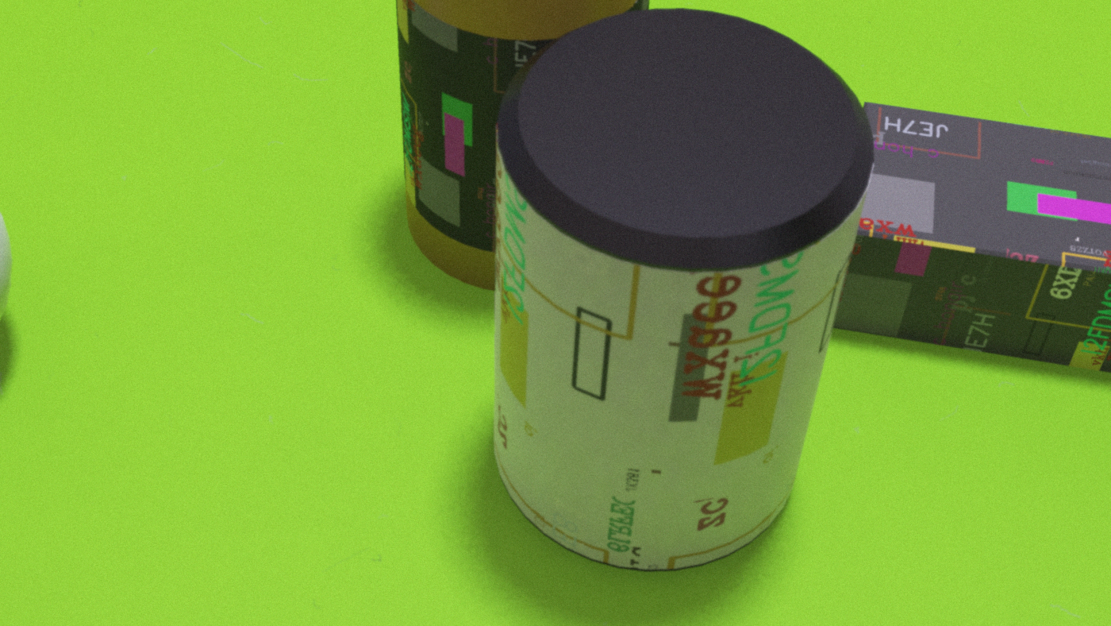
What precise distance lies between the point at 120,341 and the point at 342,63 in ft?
0.40

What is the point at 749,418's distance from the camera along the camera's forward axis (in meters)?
0.33

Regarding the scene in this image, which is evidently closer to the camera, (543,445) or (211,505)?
(543,445)

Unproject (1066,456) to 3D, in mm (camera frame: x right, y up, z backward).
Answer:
(127, -35, -402)

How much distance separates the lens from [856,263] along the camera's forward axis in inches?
16.00

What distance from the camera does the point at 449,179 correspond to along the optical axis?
40.7 cm

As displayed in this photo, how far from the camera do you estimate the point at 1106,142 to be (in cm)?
42.3

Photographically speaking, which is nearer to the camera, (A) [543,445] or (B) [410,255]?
(A) [543,445]

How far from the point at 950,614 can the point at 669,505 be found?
0.242ft

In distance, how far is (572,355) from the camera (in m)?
0.32

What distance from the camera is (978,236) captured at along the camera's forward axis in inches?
15.70

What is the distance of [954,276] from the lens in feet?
1.32

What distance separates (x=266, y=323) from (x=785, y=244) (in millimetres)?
171

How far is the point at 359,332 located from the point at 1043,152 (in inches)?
7.20

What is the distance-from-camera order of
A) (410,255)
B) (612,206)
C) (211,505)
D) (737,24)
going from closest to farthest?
(612,206) < (737,24) < (211,505) < (410,255)

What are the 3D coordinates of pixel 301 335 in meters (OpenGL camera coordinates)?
(-0.066, -0.006, -0.419)

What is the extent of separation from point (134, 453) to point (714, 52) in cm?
17.2

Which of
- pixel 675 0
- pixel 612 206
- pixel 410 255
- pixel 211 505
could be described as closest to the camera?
pixel 612 206

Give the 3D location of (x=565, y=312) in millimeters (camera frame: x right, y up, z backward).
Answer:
(2, 0, -315)

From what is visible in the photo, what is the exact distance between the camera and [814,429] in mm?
404

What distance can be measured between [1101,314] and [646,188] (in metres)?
0.16

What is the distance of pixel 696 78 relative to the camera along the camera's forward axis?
323 mm

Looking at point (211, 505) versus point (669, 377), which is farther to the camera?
point (211, 505)
